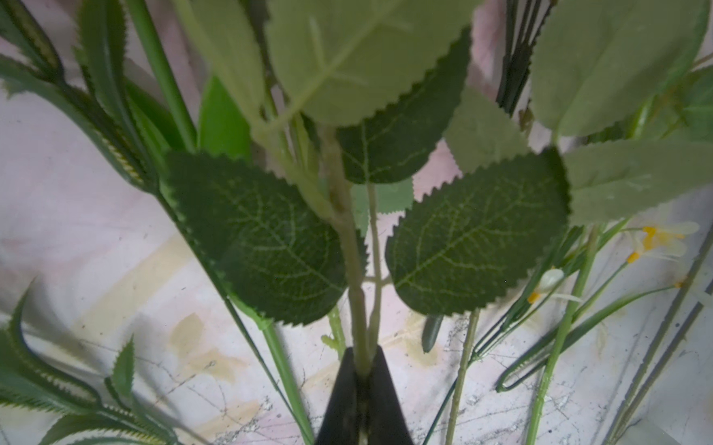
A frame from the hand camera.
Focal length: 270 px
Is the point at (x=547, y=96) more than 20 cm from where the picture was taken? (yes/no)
no
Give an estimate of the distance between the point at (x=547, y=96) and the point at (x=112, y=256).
The real-world distance between the point at (x=547, y=96) and the point at (x=112, y=256) is approximately 17.7 cm.
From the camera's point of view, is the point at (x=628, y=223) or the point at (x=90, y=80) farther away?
From the camera's viewpoint, the farther of the point at (x=90, y=80) and the point at (x=628, y=223) is the point at (x=628, y=223).
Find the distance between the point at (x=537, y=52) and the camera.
The point at (x=537, y=52) appears at a camera distance of 9.9 cm.
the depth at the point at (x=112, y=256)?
By my estimate, the point at (x=112, y=256) is 10.6 cm from the camera.
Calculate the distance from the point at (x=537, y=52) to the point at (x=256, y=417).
The distance from the point at (x=537, y=52) to the point at (x=256, y=417) is 19.8 cm.
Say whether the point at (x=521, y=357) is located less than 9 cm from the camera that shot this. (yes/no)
no
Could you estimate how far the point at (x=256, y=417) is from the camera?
The z-distance from the camera to the point at (x=256, y=417) is 14.3 cm.
